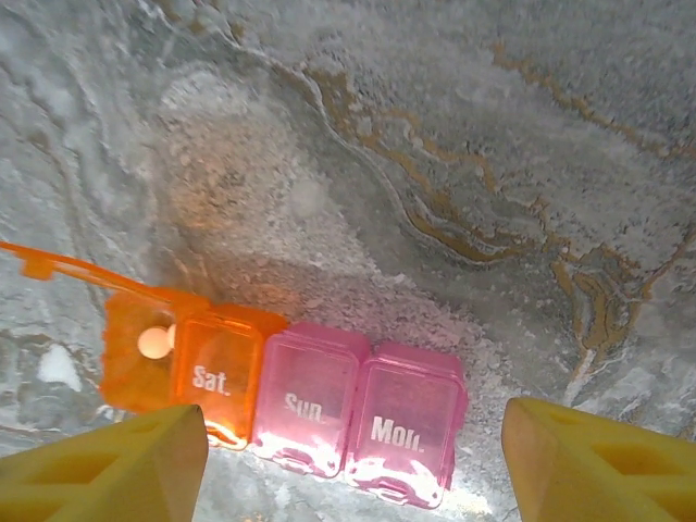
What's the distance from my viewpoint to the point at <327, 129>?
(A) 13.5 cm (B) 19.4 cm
(A) 13.5 cm

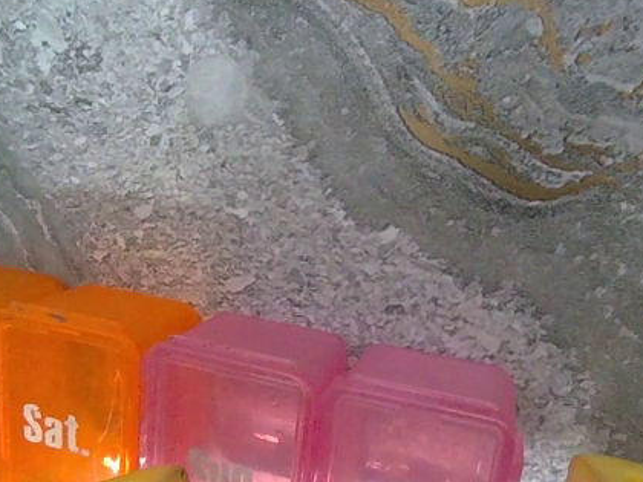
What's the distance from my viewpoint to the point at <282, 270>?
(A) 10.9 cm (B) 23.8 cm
(A) 10.9 cm

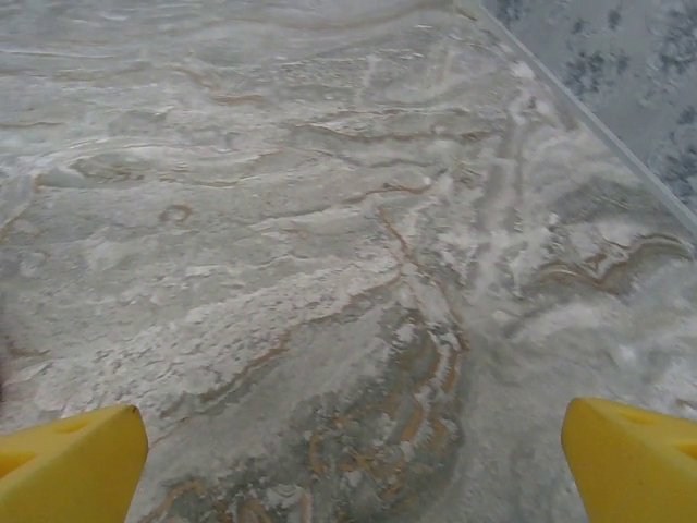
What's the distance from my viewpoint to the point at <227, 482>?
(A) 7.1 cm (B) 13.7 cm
(B) 13.7 cm

